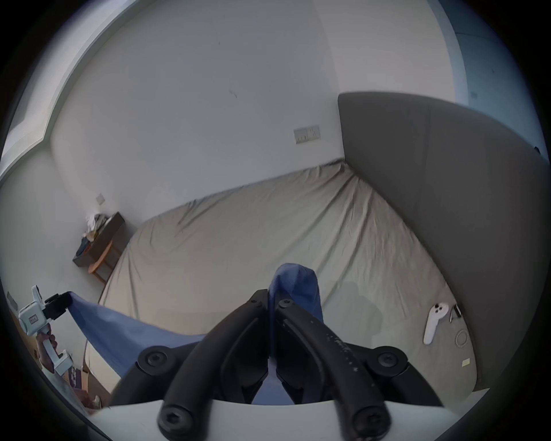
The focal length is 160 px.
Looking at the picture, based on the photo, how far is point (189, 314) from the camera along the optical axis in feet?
1.73

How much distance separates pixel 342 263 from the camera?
558 millimetres

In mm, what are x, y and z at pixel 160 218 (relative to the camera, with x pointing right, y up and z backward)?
(-1083, 20, -1288)

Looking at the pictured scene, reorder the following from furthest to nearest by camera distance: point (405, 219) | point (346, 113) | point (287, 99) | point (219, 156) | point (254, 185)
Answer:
point (254, 185) > point (219, 156) > point (287, 99) > point (346, 113) > point (405, 219)

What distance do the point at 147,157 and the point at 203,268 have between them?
1.07 m

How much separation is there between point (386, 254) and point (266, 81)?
1144 mm

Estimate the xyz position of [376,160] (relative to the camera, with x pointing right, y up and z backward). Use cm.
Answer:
(47.7, 28.3, -64.5)

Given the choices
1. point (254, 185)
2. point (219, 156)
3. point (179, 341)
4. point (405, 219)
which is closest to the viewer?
point (179, 341)

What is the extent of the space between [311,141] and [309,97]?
0.31 m

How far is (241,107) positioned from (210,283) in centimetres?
104.0

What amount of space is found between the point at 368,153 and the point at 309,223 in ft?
1.56

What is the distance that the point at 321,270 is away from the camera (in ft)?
1.84

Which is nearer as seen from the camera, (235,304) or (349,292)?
(349,292)

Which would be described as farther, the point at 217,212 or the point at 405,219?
the point at 217,212

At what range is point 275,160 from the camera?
1.13 m

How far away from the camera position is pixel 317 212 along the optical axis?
31.86 inches

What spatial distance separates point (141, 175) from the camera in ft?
3.54

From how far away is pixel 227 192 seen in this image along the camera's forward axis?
1.23 m

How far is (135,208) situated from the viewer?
126.7 centimetres

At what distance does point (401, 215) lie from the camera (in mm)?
549

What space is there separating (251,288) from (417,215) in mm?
677

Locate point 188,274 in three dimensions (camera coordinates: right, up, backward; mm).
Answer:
(-429, -261, -701)

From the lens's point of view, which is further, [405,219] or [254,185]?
[254,185]
